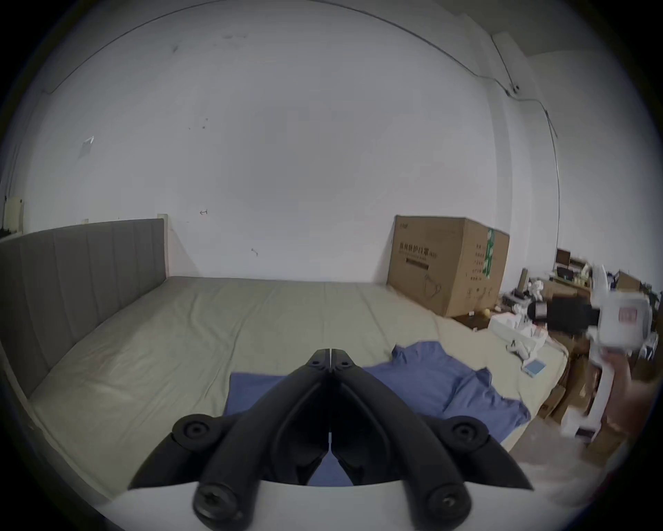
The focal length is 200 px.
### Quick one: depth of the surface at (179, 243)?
The camera is 38.1 in from the surface at (179, 243).

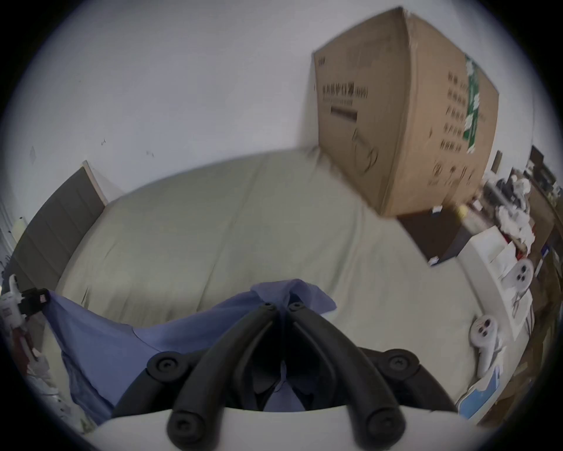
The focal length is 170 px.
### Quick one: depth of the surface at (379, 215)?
The camera is 15.2 in from the surface at (379, 215).

